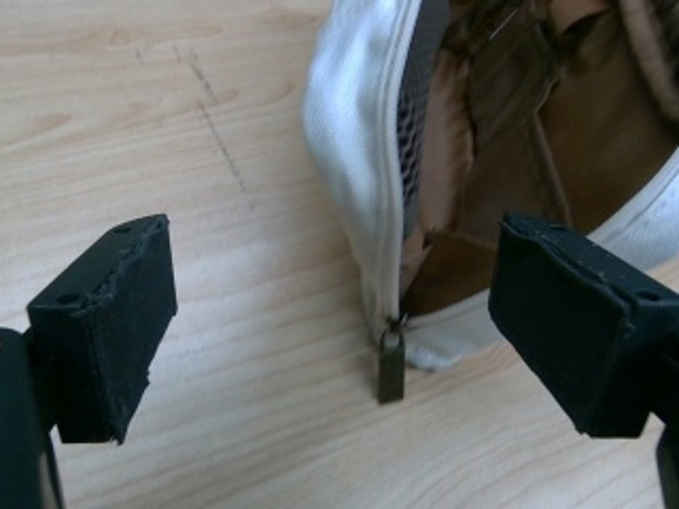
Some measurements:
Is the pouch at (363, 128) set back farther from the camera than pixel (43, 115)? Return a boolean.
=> False
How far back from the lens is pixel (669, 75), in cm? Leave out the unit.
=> 13.8
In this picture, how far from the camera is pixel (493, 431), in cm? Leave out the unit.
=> 17.1
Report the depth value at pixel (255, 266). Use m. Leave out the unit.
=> 0.183
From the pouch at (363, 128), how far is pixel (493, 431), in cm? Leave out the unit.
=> 12.1
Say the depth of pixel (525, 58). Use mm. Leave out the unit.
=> 217
